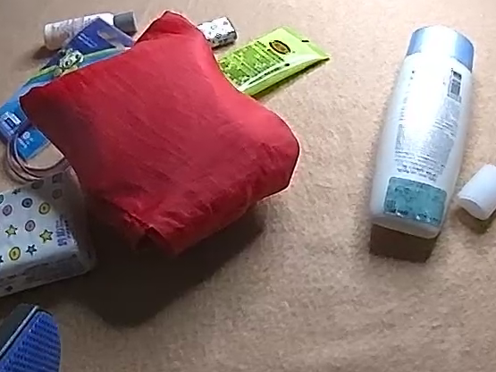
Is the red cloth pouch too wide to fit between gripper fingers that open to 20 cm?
no
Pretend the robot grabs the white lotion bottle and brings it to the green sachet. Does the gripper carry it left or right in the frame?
left
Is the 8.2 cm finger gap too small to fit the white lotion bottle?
no
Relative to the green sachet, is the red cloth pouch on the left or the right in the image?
left
